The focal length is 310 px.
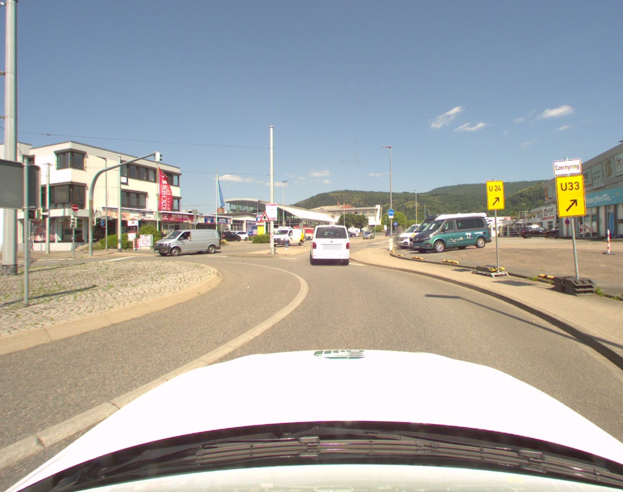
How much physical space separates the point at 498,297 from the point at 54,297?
381 inches

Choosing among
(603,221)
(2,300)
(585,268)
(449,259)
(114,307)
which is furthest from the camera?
(603,221)

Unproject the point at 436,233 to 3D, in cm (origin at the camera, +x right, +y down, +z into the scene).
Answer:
(722, -69, 1722)

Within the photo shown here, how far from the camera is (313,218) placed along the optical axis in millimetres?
78648

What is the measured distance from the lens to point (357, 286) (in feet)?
29.0

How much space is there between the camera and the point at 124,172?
39805mm

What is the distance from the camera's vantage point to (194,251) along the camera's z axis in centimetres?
2459

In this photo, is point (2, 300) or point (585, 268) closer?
point (2, 300)

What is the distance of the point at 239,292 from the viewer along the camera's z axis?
7.68 meters

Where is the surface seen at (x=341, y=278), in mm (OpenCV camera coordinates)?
(1047, 1071, 10336)

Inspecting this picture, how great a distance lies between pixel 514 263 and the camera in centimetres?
1082

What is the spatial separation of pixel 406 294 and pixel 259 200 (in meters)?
72.5

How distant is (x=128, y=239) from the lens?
3289 cm

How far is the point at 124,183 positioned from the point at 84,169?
4456mm

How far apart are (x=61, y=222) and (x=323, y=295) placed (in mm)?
40428

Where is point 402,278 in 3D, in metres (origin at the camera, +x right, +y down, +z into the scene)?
(3.11, 1.09, 10.38)

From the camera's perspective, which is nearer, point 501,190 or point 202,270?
point 501,190

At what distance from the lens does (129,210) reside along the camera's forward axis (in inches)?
1472

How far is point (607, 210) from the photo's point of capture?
24.9m

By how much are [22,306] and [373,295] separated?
7.02 meters

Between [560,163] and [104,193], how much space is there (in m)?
37.1

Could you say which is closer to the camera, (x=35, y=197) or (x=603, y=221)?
(x=35, y=197)

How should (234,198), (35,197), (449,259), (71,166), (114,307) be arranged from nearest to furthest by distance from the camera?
(114,307), (35,197), (449,259), (71,166), (234,198)
